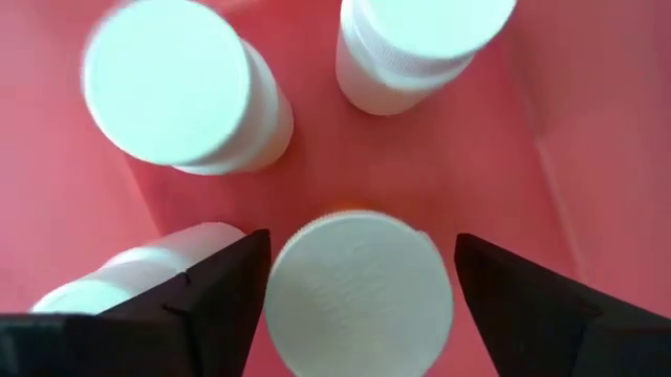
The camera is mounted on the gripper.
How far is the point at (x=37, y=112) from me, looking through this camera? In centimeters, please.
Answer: 14 cm
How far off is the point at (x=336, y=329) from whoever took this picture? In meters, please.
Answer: 0.08 m
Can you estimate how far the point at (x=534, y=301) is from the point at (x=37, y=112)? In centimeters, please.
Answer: 19 cm
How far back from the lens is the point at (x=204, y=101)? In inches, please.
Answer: 3 in
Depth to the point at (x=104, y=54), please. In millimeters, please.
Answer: 71 mm
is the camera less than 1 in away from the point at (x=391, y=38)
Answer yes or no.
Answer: No
